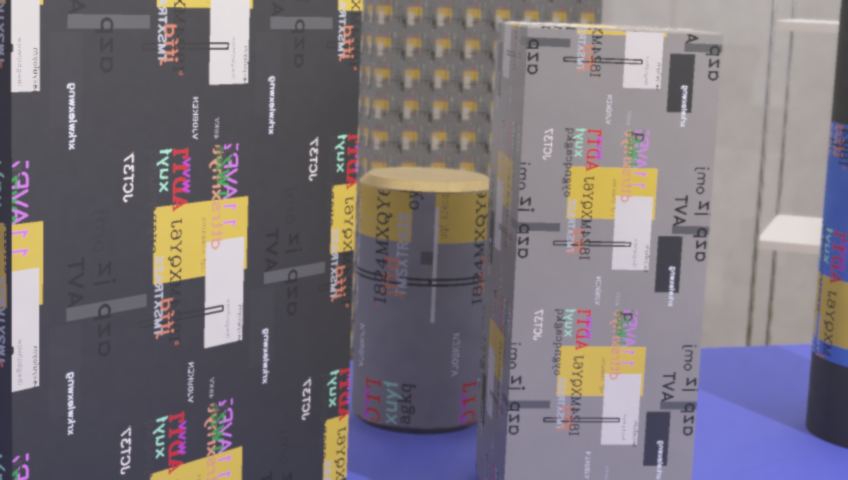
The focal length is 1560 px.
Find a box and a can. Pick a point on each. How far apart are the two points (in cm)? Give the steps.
Box: pixel (596, 250), depth ≈ 60.9 cm
Can: pixel (419, 299), depth ≈ 73.1 cm
Gap in the image plane ≈ 7.4 cm
Depth gap = 73.1 − 60.9 = 12.2 cm
Total distance = √(gap in the image plane² + depth gap²) = √(7.4² + 12.2²) = 14.3 cm
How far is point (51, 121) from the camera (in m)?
0.499
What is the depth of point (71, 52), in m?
0.502
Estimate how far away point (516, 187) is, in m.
0.607
